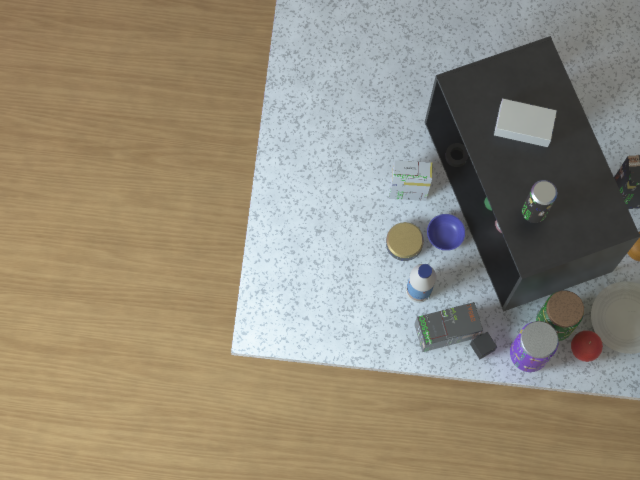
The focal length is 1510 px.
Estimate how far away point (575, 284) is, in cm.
342.0
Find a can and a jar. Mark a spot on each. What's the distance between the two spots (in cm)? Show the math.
Can: at (539, 201), depth ≈ 304.3 cm
Jar: at (562, 312), depth ≈ 326.6 cm
Difference in the image plane ≈ 24.9 cm
Depth difference = 326.6 − 304.3 = 22.3 cm
Straight-line distance = √(difference in the image plane² + depth difference²) = √(24.9² + 22.3²) = 33.4 cm
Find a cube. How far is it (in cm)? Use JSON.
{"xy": [483, 345], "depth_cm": 334.6}
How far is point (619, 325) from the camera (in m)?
3.403
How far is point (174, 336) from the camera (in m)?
4.150
